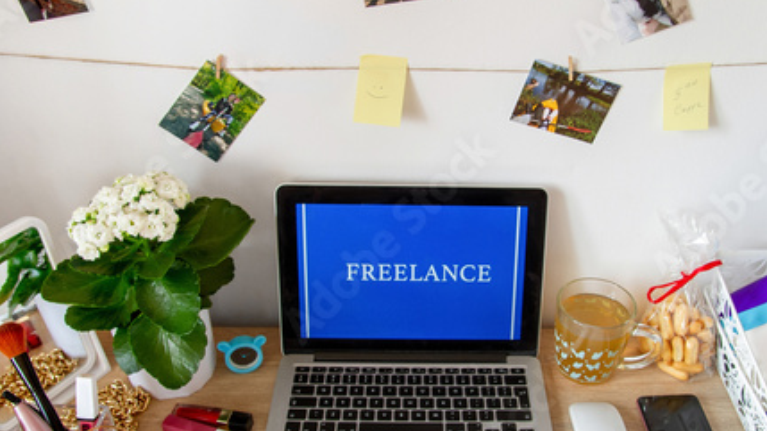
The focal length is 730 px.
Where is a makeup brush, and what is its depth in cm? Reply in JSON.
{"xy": [29, 376], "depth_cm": 69.3}
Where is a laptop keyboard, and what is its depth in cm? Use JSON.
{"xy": [410, 401], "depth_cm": 81.9}
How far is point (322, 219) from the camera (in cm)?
84.7
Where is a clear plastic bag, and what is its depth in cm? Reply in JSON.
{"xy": [685, 299], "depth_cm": 88.7}
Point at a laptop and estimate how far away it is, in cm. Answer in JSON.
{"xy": [408, 353], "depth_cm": 87.6}
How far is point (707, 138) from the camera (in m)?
0.846
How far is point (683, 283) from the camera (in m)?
0.865
